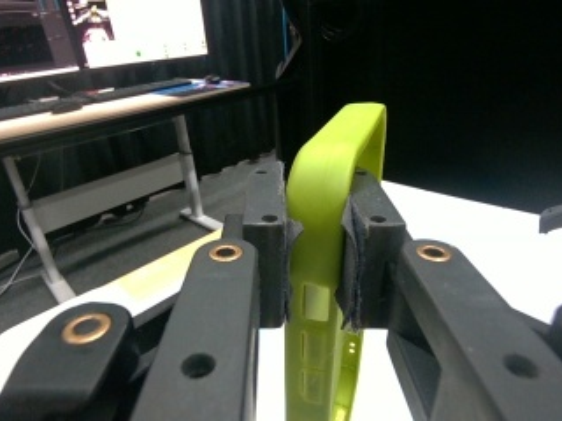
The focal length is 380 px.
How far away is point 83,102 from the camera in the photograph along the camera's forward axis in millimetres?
1409

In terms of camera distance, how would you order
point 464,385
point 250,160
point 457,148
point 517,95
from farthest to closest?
point 250,160, point 457,148, point 517,95, point 464,385

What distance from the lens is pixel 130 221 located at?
2176 millimetres

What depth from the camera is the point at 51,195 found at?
5.437 feet

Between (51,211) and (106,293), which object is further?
(51,211)

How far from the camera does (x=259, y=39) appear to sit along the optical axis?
2.567 metres

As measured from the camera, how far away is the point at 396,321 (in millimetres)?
83

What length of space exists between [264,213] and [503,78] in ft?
4.106

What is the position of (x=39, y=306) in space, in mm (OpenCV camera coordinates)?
(-1011, 401, 1588)

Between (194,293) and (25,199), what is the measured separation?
1736mm

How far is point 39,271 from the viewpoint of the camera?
1.799m

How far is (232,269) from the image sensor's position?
73 millimetres

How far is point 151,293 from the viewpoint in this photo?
48.6cm

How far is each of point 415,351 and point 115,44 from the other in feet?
6.039

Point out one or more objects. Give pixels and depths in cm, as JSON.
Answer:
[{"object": "case", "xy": [332, 176], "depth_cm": 9.8}]

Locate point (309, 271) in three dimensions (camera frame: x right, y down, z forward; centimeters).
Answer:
(0.8, 1.6, 10.0)

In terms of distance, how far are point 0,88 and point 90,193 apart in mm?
527

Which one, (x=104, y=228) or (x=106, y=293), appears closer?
(x=106, y=293)
